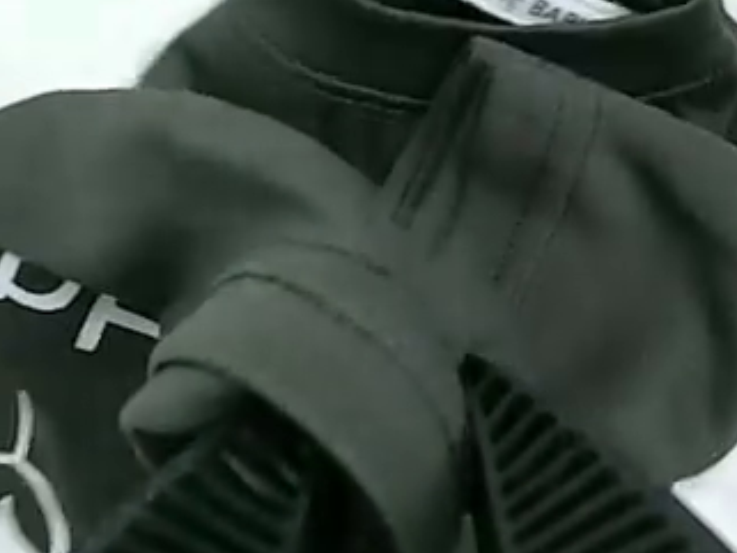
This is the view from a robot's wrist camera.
Q: Now find how far the surface at 207,460 is from the surface at 563,430. Roughly is fine.
A: 4 cm
Q: distance camera the surface at 563,430
Roughly is fine.
A: 11 cm
Q: How far into the scene is the surface at 207,460, counting from the camera? Roughly is fine.
A: 10 cm
Q: Is the surface at 53,30 or the surface at 673,21 the nearer one?
A: The surface at 673,21
Q: Can you measure the surface at 708,44 to the surface at 189,414? Roughly is fine.
A: 12 cm
Q: Give me the depth of the surface at 306,466. Roughly is fine.
A: 11 cm
